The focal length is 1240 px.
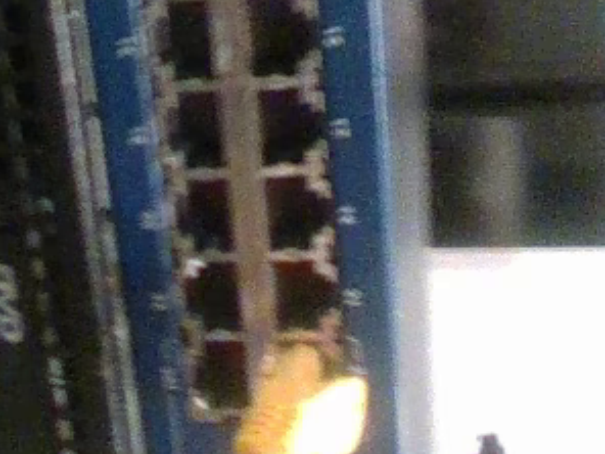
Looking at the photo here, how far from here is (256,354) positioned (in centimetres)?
20.0

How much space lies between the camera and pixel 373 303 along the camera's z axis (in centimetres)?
19.6

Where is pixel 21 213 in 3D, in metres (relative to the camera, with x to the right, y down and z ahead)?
(-0.041, -0.002, 0.181)

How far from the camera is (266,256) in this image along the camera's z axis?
0.194 meters

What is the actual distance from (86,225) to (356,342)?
47 mm

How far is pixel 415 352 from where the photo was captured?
21.1 cm

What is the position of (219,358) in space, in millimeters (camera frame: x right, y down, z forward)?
(-13, 21, 201)

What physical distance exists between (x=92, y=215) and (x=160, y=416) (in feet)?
0.131

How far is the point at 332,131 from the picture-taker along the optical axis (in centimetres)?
18.5

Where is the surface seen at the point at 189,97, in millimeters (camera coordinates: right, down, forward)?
(-17, -19, 185)

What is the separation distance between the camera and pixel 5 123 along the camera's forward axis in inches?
6.93

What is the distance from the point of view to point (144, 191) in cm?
19.0

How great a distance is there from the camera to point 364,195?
0.189 m

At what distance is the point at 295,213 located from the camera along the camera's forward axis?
0.628ft

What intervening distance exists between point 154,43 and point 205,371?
2.16 inches

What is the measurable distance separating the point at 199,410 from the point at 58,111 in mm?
58
